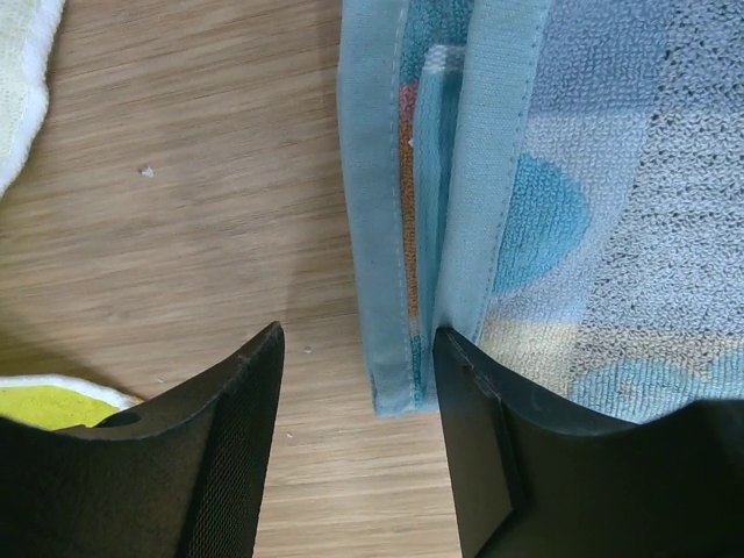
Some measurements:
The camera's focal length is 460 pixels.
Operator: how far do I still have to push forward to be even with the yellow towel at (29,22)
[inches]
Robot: 1.7 in along the approach axis.
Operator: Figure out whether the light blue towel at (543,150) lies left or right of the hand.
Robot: Right, judging by the image.
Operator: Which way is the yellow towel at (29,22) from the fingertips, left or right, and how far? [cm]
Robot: 8.3 cm left, roughly.
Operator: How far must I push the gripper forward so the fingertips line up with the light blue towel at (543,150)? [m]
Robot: I'd say 0.020 m.
